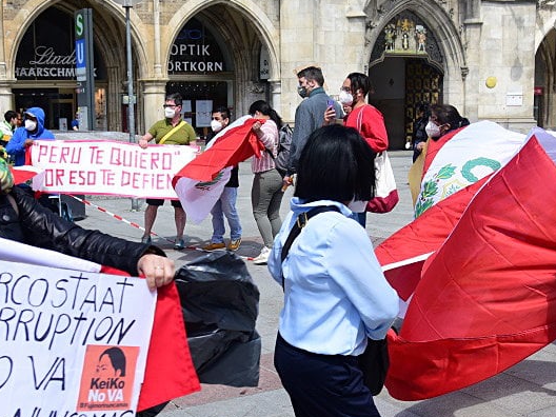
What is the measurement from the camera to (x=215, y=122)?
1184cm

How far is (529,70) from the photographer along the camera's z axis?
110ft

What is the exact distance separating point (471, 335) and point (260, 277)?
229 inches

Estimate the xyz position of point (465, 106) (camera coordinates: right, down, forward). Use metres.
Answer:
(6.94, -3.75, 33.56)

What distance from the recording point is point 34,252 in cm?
269

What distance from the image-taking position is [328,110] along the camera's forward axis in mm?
8412

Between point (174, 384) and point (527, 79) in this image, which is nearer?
point (174, 384)

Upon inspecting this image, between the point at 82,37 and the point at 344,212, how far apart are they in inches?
643

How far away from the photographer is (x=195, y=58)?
101 feet

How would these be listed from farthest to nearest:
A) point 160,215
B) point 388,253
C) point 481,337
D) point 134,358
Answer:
1. point 160,215
2. point 388,253
3. point 481,337
4. point 134,358

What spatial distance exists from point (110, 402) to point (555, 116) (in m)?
40.5

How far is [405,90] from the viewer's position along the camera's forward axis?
120ft

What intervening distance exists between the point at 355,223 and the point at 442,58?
103 feet

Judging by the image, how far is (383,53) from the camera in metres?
32.6

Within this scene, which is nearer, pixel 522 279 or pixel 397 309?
pixel 397 309

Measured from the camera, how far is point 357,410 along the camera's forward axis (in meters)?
3.34

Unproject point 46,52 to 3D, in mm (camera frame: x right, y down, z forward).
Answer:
(-7295, -4930, 27686)

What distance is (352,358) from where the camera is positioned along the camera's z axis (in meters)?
3.40

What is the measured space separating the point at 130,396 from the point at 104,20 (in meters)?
26.3

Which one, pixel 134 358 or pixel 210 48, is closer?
pixel 134 358

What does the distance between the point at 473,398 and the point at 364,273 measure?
3.05 m

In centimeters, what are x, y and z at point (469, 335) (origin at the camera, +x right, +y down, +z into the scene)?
(90, 60, 423)

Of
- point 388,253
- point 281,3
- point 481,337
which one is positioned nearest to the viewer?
point 481,337
